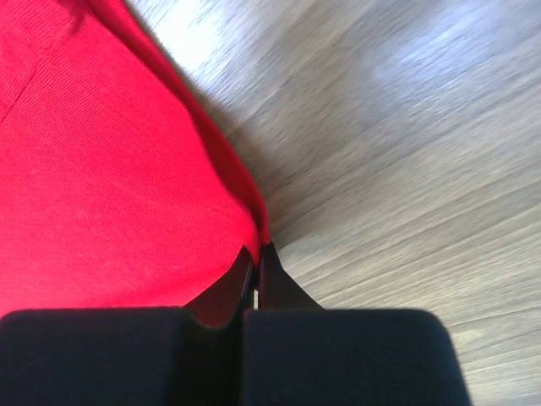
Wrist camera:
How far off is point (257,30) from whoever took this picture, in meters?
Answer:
0.093 meters
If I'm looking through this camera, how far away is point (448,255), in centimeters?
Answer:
13.9 centimeters
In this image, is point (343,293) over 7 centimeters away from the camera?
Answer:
Yes
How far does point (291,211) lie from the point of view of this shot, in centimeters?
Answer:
13.5 centimeters
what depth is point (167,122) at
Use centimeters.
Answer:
11.3 centimeters
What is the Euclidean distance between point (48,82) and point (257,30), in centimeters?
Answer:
7.2 centimeters
